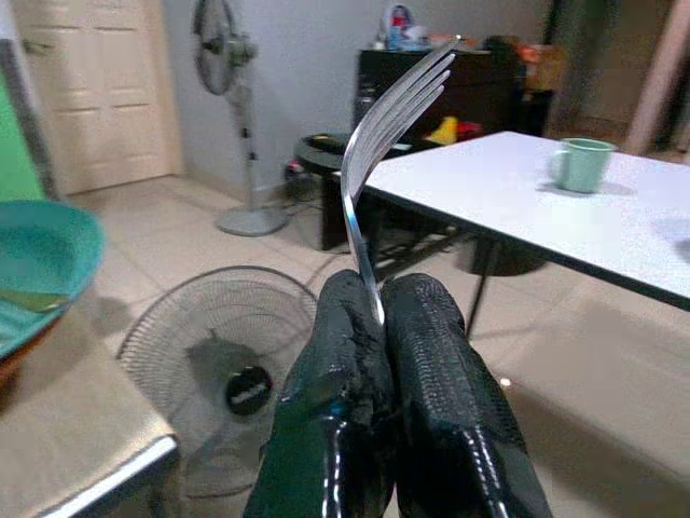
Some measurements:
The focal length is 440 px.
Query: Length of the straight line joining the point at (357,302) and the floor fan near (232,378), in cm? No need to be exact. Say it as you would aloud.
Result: seventy-four centimetres
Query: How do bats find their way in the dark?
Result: Many bats use echolocation, making sounds and listening for the echoes.
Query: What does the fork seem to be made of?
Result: Shiny metal
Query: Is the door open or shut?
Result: The door looks shut.
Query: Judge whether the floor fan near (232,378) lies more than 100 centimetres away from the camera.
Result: no
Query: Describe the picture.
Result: A black gripper holds a fork upright in a tiled room with fans, a white-topped table with a mug on it, and a dark cabinet in the background.
